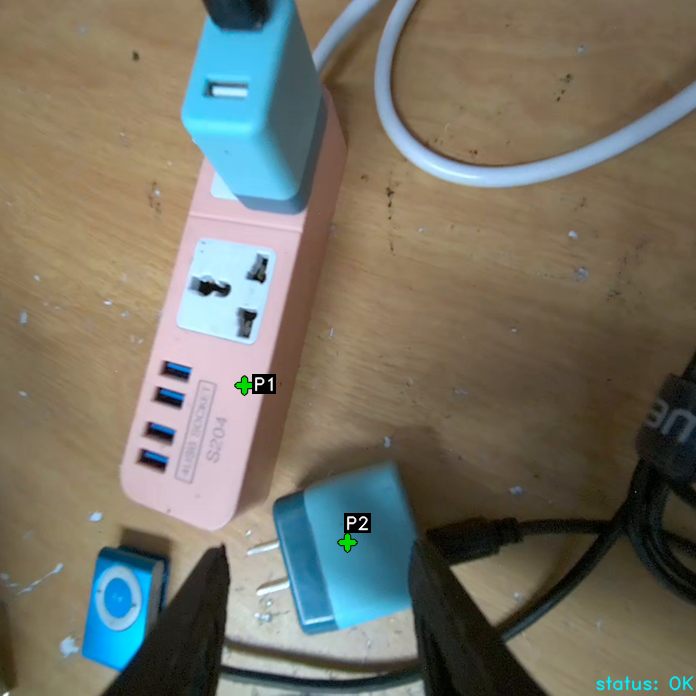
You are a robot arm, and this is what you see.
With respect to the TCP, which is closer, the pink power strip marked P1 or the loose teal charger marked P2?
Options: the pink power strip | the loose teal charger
the loose teal charger
